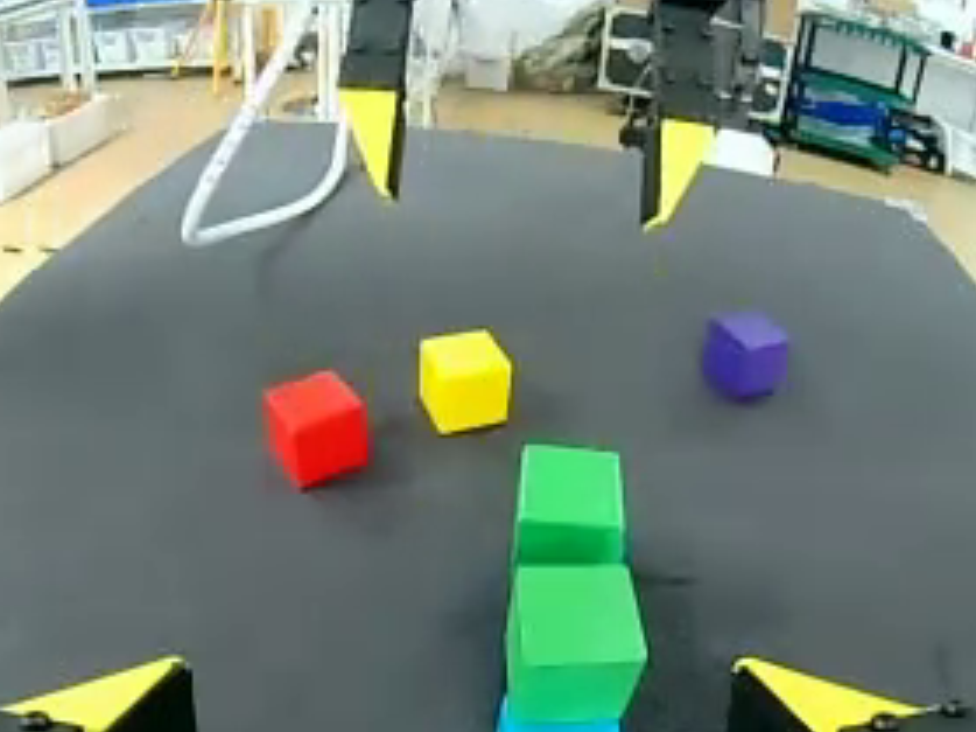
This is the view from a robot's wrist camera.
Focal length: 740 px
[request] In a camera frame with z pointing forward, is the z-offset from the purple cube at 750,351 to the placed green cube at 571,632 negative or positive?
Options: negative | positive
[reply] negative
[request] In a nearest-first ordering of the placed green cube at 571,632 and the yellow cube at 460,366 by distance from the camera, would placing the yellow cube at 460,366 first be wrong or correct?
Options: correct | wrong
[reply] wrong
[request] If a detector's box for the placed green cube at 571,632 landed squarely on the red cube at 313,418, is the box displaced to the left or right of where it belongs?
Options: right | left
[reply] left
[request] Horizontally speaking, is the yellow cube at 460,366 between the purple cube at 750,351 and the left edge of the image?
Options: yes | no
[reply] yes
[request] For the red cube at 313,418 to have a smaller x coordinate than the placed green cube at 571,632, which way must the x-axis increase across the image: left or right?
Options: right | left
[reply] right
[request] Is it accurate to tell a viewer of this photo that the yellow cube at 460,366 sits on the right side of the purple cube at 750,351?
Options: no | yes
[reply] no
